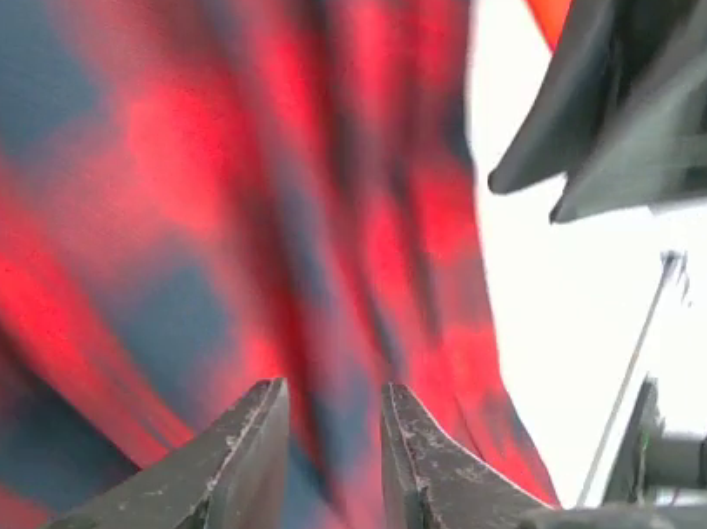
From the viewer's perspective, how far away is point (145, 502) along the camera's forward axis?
8.0 cm

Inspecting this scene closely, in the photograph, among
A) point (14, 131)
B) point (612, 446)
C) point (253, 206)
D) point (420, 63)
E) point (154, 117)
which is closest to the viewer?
point (14, 131)

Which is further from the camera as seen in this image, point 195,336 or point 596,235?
point 596,235

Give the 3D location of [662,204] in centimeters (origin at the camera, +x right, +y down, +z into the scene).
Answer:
(12.1, -2.3, 26.8)

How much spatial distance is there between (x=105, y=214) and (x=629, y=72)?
19.4 cm

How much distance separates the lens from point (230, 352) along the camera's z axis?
226mm

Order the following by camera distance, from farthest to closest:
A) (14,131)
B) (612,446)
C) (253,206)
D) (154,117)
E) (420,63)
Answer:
(612,446) > (420,63) > (253,206) > (154,117) > (14,131)

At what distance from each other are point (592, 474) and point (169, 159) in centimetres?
48.7

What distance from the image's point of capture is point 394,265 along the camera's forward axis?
316mm

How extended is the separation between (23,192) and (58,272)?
0.88 inches

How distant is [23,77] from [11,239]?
1.56 inches

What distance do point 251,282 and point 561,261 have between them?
38.8 cm

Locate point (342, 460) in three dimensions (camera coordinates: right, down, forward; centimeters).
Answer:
(-0.5, 7.9, 27.0)

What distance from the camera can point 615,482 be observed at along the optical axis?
1.941 feet

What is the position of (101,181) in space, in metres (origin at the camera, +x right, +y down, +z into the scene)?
(-0.069, -0.022, 0.189)

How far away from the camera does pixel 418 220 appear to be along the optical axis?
0.326m

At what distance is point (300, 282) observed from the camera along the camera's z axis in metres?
0.253

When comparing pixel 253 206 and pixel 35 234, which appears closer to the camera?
pixel 35 234

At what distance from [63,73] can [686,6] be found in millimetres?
204

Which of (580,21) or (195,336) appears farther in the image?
(580,21)

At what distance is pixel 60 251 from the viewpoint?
0.180 meters

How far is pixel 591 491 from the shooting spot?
55.1cm

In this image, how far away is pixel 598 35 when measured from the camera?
0.845 feet
